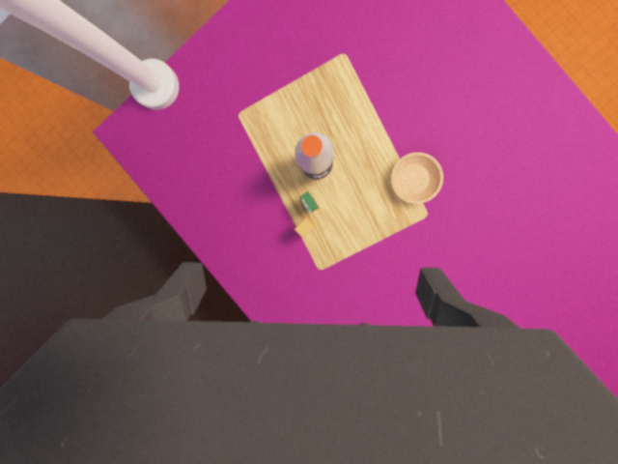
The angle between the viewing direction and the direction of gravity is 5°.
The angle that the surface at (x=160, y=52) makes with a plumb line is 0°.
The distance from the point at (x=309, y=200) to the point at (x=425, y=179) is 226 mm.
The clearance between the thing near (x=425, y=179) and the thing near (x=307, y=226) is 160 mm.
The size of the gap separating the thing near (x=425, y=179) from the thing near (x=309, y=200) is 141 mm.
